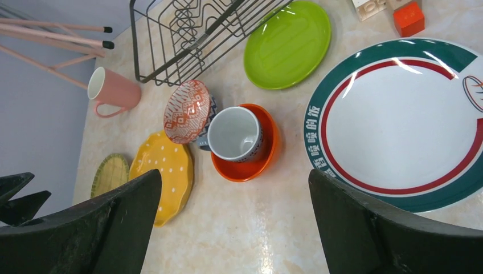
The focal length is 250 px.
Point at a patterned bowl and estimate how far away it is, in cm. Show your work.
Position in the image: (187, 112)
Edges: (180, 143), (193, 79)
Size in the image = √((193 - 180)² + (143 - 79)²) = 65 px
Physical size ≈ 11.7 cm
Depth = focal length · physical size / size in the image = 250 · 11.7 / 65 = 45.0 cm
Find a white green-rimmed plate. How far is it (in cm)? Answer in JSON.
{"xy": [393, 122], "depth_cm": 28.3}
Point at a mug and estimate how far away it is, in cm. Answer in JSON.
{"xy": [113, 91], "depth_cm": 58.0}
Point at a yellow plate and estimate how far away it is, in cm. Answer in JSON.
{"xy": [163, 155], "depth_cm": 51.6}
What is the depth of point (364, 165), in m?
0.29
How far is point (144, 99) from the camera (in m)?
0.63
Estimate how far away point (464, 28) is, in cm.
26.8
